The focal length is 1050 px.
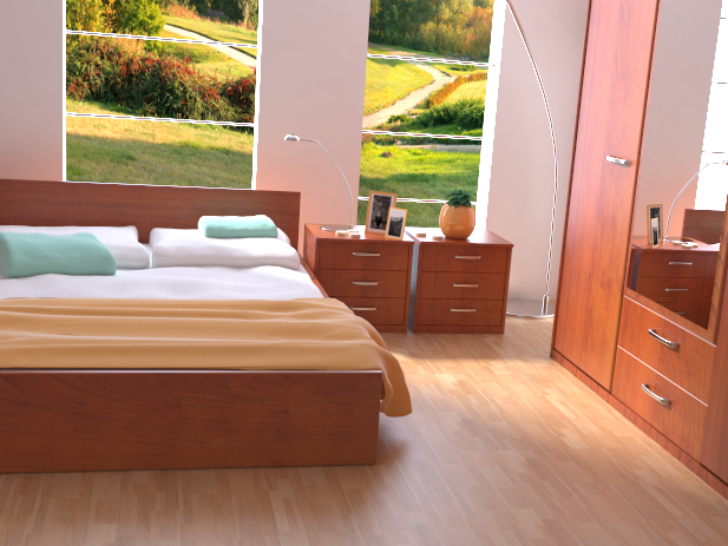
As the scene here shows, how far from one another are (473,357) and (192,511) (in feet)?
6.12

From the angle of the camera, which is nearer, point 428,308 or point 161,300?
point 161,300

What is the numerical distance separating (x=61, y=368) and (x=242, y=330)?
0.59m

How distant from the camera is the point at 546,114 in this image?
537 centimetres

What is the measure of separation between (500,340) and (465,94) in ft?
9.35

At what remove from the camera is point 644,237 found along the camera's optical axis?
11.9ft

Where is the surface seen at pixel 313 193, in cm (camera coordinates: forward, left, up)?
(523, 25, 39)

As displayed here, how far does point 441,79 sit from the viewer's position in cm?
712

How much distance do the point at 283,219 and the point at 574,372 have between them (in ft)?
5.19

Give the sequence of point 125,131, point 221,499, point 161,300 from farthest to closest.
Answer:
point 125,131 → point 161,300 → point 221,499

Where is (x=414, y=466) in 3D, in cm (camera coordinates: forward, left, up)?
(319, -16, -59)

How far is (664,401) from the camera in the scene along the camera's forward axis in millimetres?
3443

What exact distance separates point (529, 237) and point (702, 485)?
248 cm

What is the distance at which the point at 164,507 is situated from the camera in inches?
111

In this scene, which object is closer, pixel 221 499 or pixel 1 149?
pixel 221 499

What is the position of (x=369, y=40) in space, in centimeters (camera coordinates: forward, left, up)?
(710, -4, 156)

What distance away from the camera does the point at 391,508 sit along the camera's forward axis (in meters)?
2.88

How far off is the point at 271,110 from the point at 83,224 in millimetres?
1041

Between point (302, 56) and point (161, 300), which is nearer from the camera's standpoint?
point (161, 300)

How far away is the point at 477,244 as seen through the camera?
185 inches

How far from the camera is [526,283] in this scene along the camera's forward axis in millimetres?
5549

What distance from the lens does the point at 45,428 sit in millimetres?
2973

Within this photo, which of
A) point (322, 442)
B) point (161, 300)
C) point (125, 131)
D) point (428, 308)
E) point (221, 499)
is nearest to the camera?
point (221, 499)
